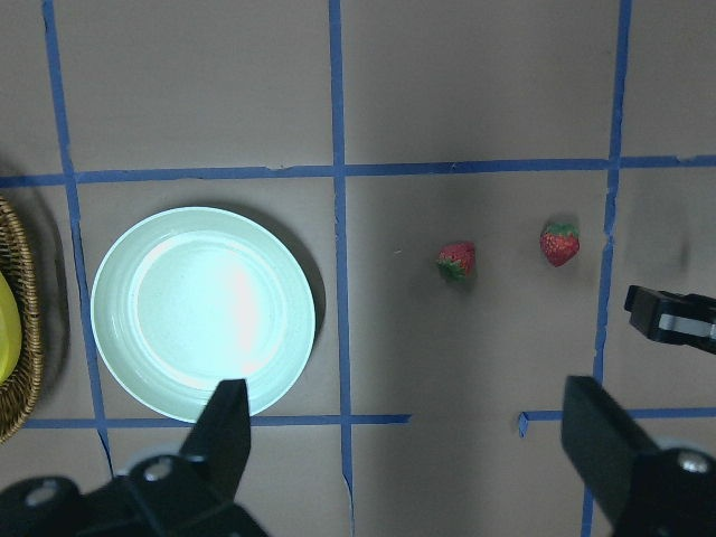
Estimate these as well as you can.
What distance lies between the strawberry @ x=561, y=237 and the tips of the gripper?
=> roughly 32.2 centimetres
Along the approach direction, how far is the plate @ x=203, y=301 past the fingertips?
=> roughly 30.6 centimetres
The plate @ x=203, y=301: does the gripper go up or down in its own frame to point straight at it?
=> down
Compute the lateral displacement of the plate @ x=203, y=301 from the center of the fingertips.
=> 16.7 centimetres left
